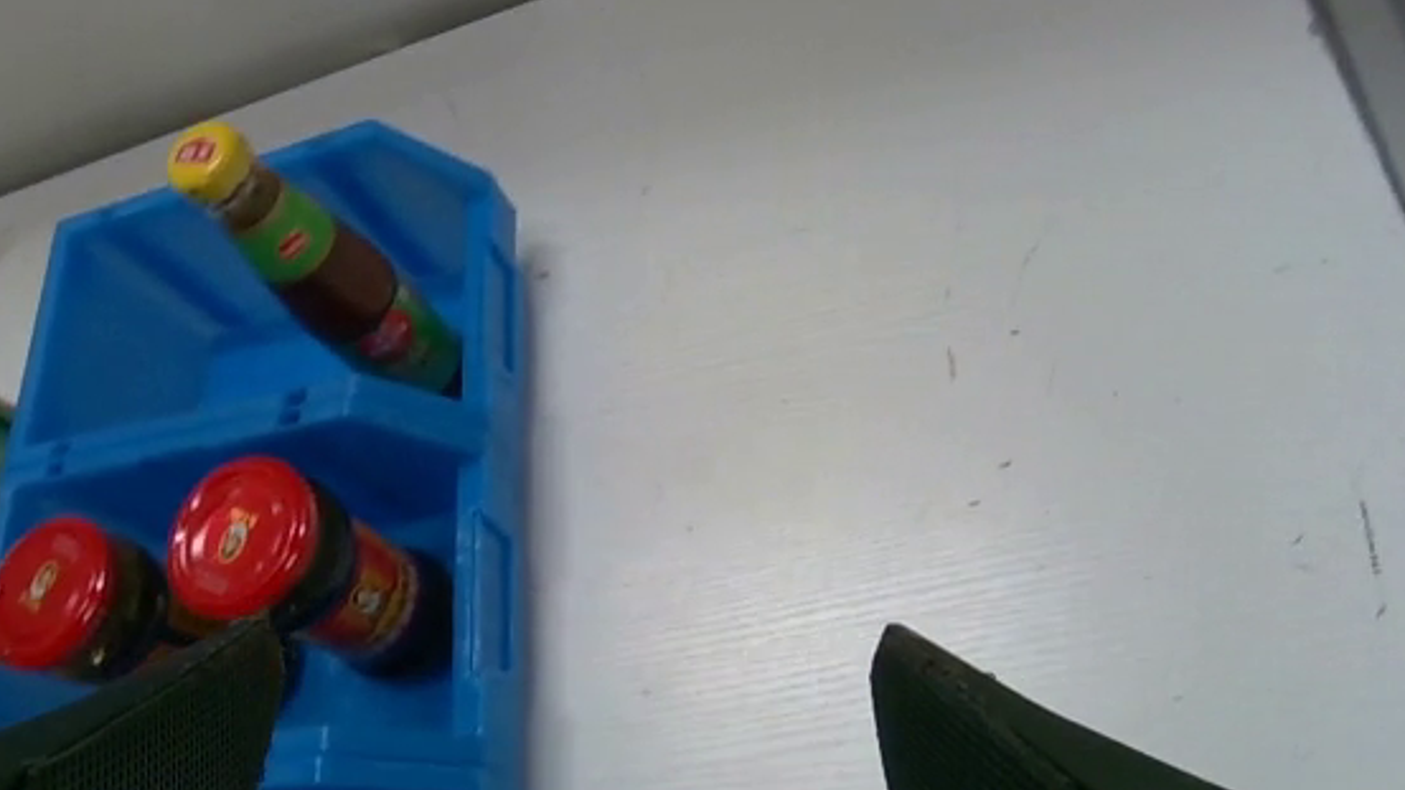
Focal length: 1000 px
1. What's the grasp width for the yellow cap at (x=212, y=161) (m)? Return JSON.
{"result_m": 0.032}
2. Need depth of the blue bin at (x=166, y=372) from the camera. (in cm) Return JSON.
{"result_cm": 58.7}
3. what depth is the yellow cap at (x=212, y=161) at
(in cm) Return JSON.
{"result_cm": 38.1}
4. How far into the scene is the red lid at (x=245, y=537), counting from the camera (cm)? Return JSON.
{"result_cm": 37.9}
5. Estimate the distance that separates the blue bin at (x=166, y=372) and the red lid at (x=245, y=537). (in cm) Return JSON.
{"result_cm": 26.1}
